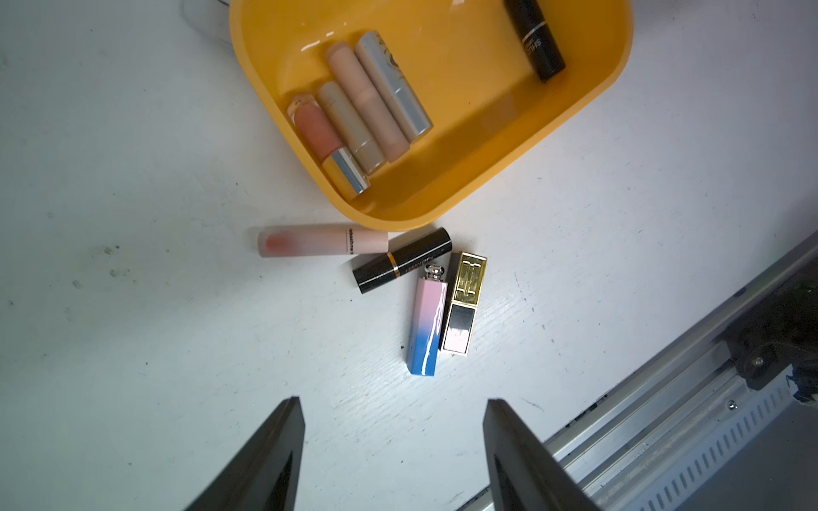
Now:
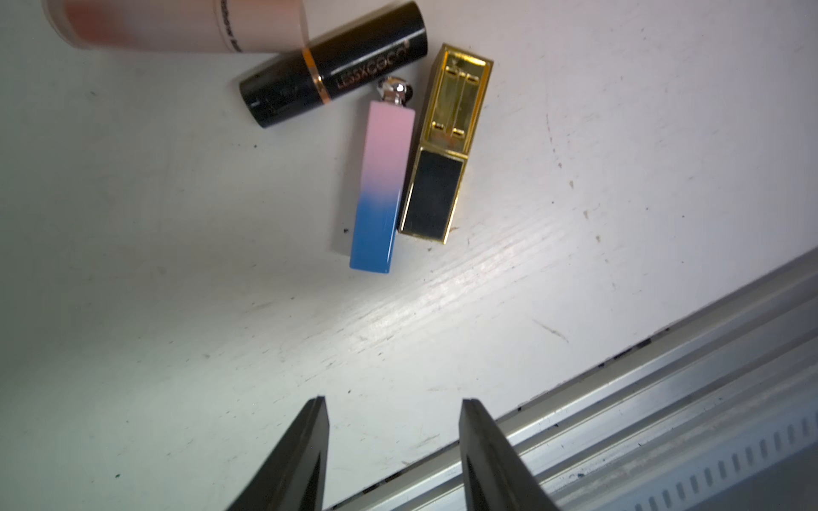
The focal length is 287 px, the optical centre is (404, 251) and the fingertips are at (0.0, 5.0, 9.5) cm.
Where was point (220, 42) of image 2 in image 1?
[344, 252]
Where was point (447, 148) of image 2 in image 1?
[465, 302]
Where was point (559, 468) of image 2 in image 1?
out of view
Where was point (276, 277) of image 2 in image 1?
[358, 381]
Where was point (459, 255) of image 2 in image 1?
[471, 357]
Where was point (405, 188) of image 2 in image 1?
[443, 325]
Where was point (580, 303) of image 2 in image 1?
[548, 383]
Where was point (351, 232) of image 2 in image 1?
[406, 348]
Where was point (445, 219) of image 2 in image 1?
[465, 340]
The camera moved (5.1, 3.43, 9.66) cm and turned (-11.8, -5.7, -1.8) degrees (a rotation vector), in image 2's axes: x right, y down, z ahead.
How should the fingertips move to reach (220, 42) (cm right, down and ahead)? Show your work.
Match in image 1: (344, 252)
Lens distortion: small
Without the rotation = (344, 252) rotated by (11.8, 5.7, 1.8) degrees = (373, 191)
Disparity in x = 373 - 220 = 153 px
Pixels from centre = 373 - 404 = -31 px
Depth = (focal length * move right - pixels from centre * move ahead) / disparity = (287 * 5.1 - (-31) * 9.66) / 153 = (1463.7 - (-299.46)) / 153 = 1763.16 / 153 = 11.5 cm
Right of the camera ≈ -7.4 cm
Down from the camera ≈ -7.9 cm
From the fingertips = (right, down, depth) - fingertips = (-7.4, -7.9, 11.5) - (0.0, 5.0, 9.5) = (-7.4, -12.9, 2.0) cm
If I closed now, would that point be between the fingertips? no
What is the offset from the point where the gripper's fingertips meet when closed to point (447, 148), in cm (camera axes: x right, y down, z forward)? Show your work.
Match in image 1: (465, 302)
Lens distortion: small, but non-square pixels can throw off triangulation
Estimated depth ≈ 12.3 cm
Right of the camera ≈ 1.8 cm
Down from the camera ≈ -4.1 cm
From the fingertips = (right, down, depth) - fingertips = (1.8, -4.1, 12.3) - (0.0, 5.0, 9.5) = (1.8, -9.1, 2.8) cm
If I closed now, would that point be between the fingertips? no
